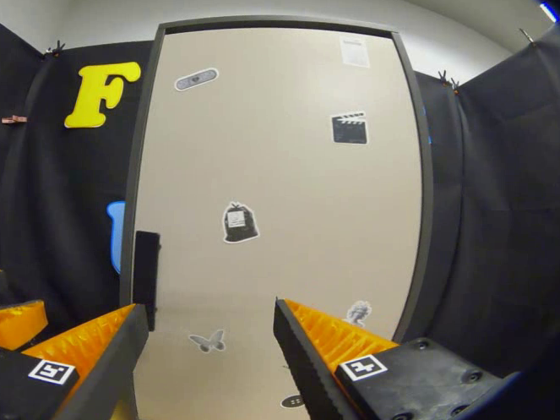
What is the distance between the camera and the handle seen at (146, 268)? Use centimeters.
I'd say 27.7 cm.
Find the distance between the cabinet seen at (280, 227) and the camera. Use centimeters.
Close to 29.9 cm.
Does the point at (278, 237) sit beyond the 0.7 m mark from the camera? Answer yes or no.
No
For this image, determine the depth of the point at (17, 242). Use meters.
0.648 m, roughly.
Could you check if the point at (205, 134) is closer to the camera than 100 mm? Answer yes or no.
No
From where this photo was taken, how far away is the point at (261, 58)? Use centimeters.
Its depth is about 30.6 cm.
